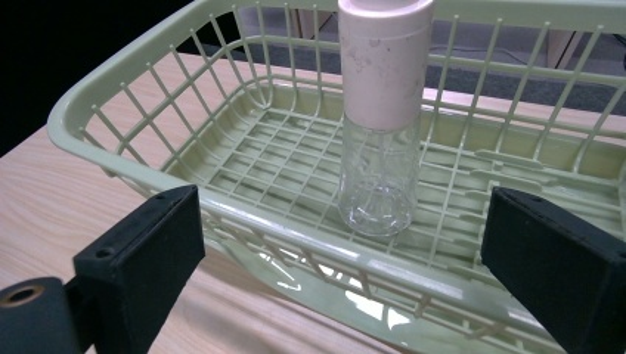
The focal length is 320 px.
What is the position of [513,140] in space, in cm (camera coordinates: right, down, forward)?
(18.0, -3.3, 28.5)

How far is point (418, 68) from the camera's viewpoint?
0.155m

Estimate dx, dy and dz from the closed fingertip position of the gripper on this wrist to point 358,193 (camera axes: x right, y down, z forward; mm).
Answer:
(22, 3, 105)

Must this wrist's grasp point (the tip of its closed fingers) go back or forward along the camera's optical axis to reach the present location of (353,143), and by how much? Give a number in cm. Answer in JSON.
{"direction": "forward", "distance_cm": 8.0}

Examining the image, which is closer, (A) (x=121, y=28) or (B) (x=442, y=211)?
(B) (x=442, y=211)

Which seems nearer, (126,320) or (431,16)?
(126,320)

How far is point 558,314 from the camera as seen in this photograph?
2.80 inches

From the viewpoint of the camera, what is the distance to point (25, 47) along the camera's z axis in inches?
42.68

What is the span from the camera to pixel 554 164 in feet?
0.915

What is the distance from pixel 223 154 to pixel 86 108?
13.4 cm

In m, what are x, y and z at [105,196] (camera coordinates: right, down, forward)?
(-0.237, 0.022, 0.365)

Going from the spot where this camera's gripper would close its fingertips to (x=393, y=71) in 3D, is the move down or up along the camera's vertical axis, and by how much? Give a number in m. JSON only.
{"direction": "up", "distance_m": 0.058}

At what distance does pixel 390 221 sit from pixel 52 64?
1456mm

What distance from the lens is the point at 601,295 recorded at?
2.40 inches

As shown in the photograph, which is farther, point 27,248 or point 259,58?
point 259,58

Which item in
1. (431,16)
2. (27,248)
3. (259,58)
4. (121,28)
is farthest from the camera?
(259,58)

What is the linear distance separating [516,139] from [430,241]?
124mm

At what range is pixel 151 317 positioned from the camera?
69mm

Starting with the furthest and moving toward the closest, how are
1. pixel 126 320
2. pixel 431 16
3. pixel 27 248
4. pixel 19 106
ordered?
pixel 19 106, pixel 27 248, pixel 431 16, pixel 126 320

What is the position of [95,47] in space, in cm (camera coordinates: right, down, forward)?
(-87.7, -52.9, 128.8)

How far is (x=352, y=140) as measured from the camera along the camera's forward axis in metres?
0.192

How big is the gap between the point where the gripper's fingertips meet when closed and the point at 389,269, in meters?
0.034

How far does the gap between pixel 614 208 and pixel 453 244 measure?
12.8 centimetres

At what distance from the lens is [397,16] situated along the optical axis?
13.2cm

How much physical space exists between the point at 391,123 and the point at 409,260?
0.125m

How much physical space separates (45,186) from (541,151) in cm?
54.0

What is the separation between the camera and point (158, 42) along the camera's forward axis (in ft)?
0.858
